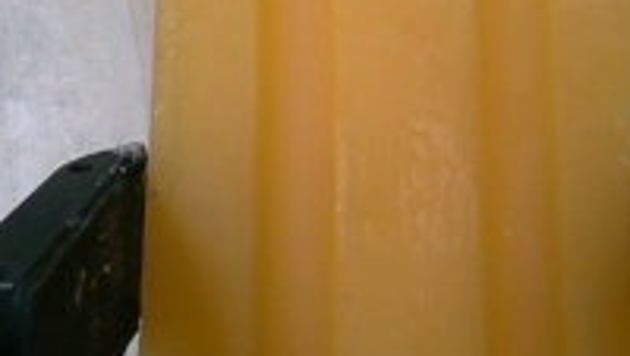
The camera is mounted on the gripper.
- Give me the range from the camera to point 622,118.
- ~0.083 metres.
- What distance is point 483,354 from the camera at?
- ~0.080 metres.
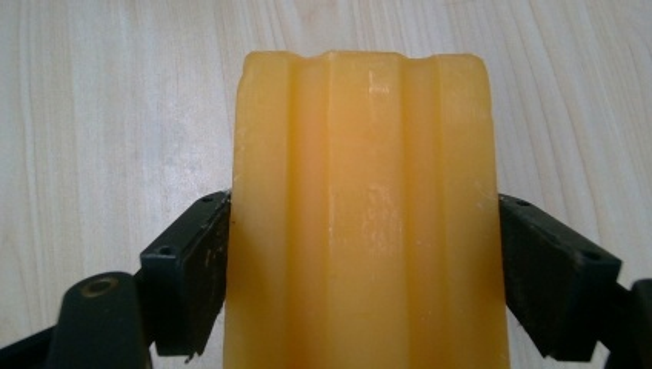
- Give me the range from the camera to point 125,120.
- ~0.179 metres.
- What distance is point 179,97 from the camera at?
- ~0.182 metres.
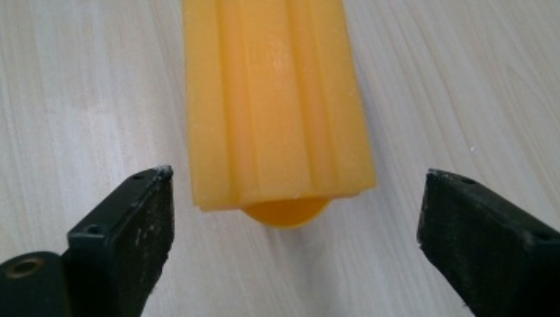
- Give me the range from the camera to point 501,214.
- ~0.071 metres.
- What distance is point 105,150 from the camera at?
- ~0.212 metres.
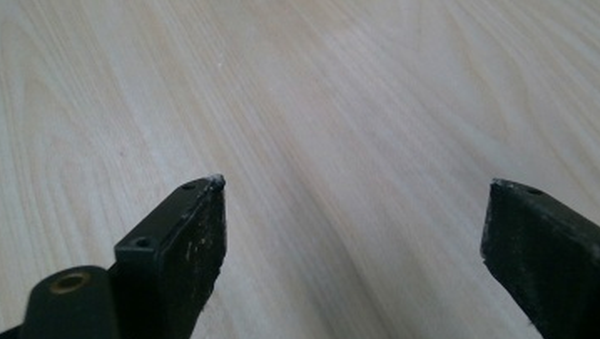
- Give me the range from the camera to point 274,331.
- ~0.139 metres.
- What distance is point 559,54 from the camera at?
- ~0.161 metres.
